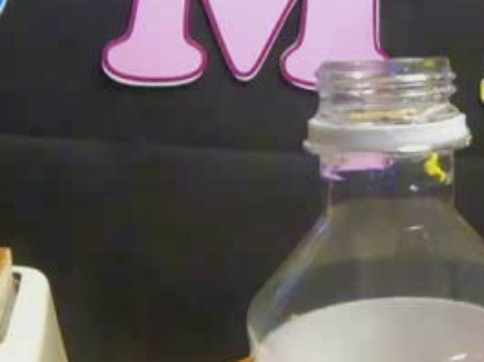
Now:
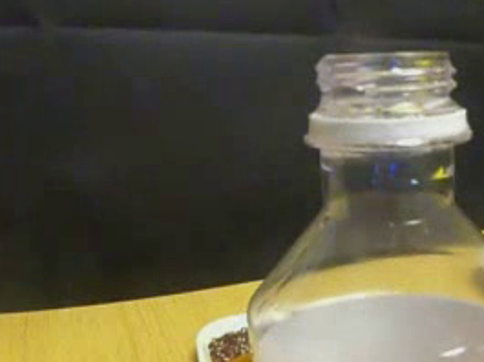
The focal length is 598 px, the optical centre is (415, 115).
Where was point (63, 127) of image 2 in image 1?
[146, 226]
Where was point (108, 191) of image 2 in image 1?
[180, 278]
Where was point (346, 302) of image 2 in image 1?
moved
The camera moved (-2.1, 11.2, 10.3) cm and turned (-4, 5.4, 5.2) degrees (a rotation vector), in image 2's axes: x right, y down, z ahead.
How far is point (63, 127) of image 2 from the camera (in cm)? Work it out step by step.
Same point in image 1: (146, 226)
Lens distortion: too large to triangulate
Estimated depth: about 46.0 cm
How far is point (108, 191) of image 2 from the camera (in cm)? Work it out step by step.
Same point in image 1: (180, 278)
Lens distortion: too large to triangulate
Estimated depth: about 48.8 cm
